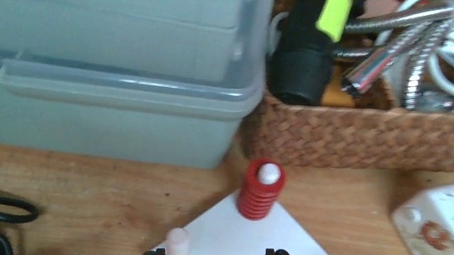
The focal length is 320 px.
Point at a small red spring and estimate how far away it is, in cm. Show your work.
Position in the image: (258, 190)
Endpoints: (242, 184), (279, 196)
Span in the image = sqrt((279 - 242)**2 + (196 - 184)**2) = 39 px
True span ~ 2.7 cm
Distance = focal length * true span / span in the image = 320 * 2.7 / 39 = 22.2 cm
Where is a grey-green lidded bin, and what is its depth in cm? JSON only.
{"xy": [102, 33], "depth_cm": 18.8}
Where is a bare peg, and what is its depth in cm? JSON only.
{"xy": [177, 242], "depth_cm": 19.3}
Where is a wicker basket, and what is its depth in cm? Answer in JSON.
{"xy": [341, 124], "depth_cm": 26.4}
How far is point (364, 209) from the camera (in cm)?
30.4
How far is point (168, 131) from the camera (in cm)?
24.2
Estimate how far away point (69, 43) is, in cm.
19.4
